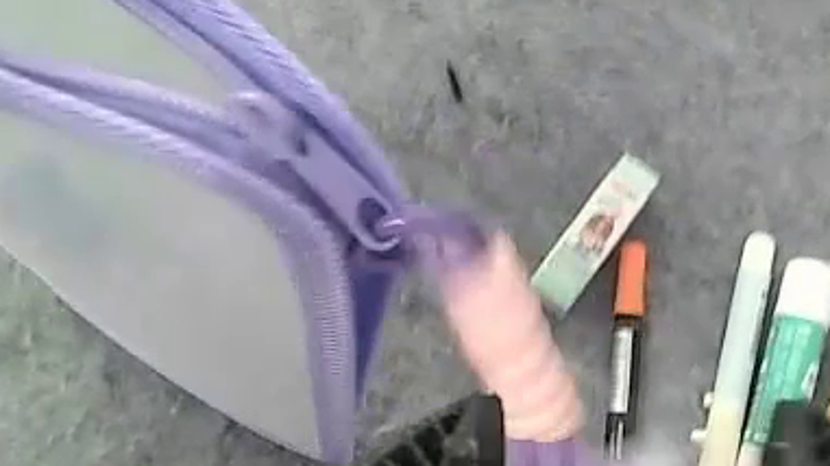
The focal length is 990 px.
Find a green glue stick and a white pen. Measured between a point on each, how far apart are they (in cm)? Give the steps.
Green glue stick: at (809, 284), depth ≈ 35.0 cm
White pen: at (728, 399), depth ≈ 34.2 cm
Difference in the image plane ≈ 5.0 cm
Depth difference = 35.0 - 34.2 = 0.8 cm
Straight-line distance = √(difference in the image plane² + depth difference²) = √(5.0² + 0.8²) = 5.1 cm
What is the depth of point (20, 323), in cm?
33.4
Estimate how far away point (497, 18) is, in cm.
37.9
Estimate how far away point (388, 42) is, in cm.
37.3
